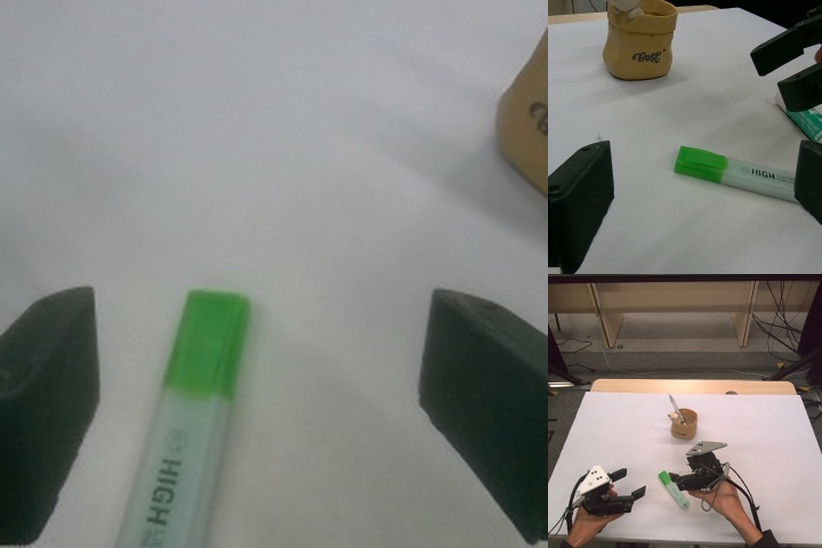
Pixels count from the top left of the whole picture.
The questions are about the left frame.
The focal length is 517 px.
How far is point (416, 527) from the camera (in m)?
0.15
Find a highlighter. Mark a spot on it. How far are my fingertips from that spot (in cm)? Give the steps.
Where the fingertips would meet: pixel (253, 324), depth ≈ 11.2 cm
Highlighter: pixel (186, 437), depth ≈ 16.1 cm
Ahead = object depth - fingertip depth = 16.1 - 11.2 = 4.9 cm
Right of the fingertips ≈ -1.7 cm
Down from the fingertips ≈ 3.9 cm
Total distance = sqrt(ahead^2 + right^2 + down^2) = sqrt(4.9^2 + (-1.7)^2 + 3.9^2) = 6.5 cm
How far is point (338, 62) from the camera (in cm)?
26.7
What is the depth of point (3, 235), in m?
0.24
